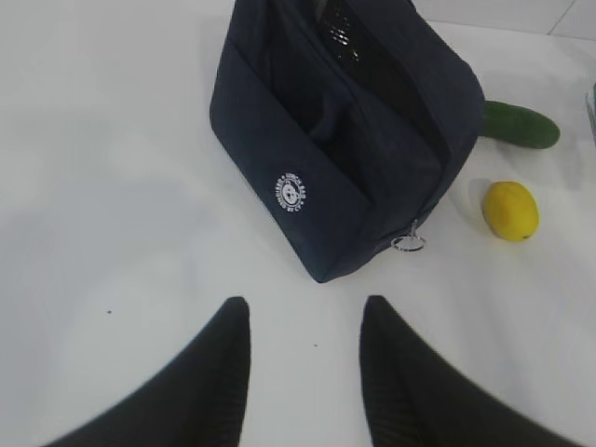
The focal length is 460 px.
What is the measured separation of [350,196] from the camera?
32.8cm

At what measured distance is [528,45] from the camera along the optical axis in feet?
2.183

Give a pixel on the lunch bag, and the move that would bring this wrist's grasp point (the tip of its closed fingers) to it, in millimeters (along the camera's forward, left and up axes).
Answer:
(345, 130), offset (184, -29, 84)

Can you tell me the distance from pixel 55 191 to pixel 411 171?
309 millimetres

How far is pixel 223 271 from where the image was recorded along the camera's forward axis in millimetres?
397

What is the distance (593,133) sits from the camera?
0.584 metres

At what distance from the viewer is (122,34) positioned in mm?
526

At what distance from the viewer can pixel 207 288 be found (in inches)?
15.20

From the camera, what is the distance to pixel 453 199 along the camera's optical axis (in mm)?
487

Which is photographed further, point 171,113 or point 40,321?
point 171,113

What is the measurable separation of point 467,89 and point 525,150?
283mm

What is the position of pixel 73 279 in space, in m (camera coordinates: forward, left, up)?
(0.370, 0.180, -0.057)

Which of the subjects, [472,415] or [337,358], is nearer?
[472,415]

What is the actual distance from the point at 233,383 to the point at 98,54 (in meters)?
0.501

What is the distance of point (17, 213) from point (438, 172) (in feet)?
1.122

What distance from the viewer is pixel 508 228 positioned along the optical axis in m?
0.451

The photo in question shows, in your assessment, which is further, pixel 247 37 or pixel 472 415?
pixel 247 37

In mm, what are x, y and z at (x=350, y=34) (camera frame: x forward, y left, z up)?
(328, -37, 124)
